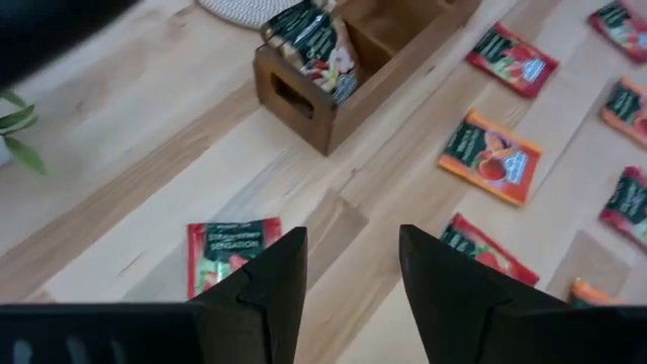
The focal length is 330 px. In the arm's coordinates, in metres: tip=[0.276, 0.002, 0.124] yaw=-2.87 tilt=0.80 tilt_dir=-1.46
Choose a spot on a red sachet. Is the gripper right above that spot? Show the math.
Red sachet: pixel (231, 252)
Spot straight below the gripper: (311, 291)
Offset right in the picture ≈ -0.055 m
Offset up in the picture ≈ 0.024 m
Picture right, in the arm's axes = (cos(yaw), sin(yaw)) = (cos(-2.87), sin(-2.87)) = (-0.963, -0.268)
Picture up, in the arm's axes = (-sin(yaw), cos(yaw)) = (0.268, -0.963)
Move = offset right × picture right + offset up × picture up = -0.055 × (-0.963, -0.268) + 0.024 × (0.268, -0.963) = (0.059, -0.008) m
New position = tip + move = (0.276, 0.002) + (0.059, -0.008) = (0.335, -0.006) m
Distance to move = √(0.059² + (-0.008)²) = 0.060 m
Lined up (within 0.02 m)? 0.060 ≥ 0.02, so no
